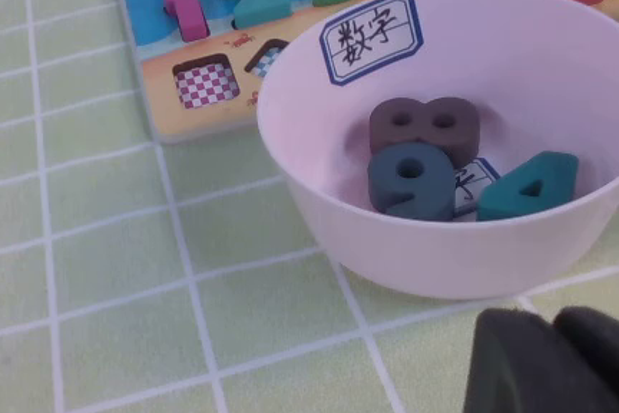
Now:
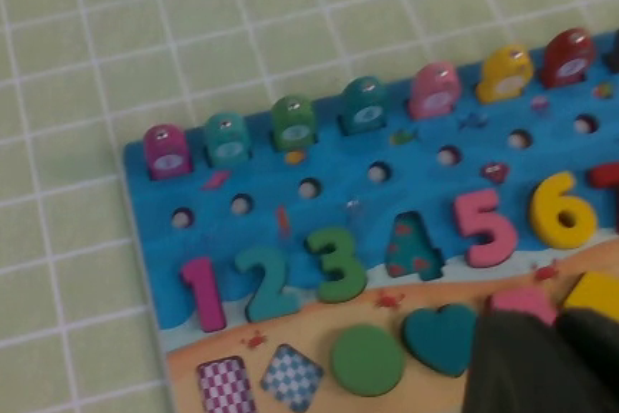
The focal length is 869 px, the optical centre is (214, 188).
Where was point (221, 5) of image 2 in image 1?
out of view
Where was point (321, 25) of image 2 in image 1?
out of view
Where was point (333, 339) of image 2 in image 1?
hidden
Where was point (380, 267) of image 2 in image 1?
out of view
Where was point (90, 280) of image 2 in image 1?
[70, 32]
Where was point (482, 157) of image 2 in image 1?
out of view
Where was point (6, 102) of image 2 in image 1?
out of view
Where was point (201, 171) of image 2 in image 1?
out of view
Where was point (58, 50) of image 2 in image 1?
out of view
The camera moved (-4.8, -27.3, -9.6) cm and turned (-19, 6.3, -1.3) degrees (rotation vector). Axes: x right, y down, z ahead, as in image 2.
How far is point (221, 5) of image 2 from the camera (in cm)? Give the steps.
Same point in image 1: out of view, so can't triangulate
Depth by eye: about 57.0 cm
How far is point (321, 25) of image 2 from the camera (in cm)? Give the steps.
Same point in image 1: out of view, so can't triangulate
Depth by eye: about 55.4 cm
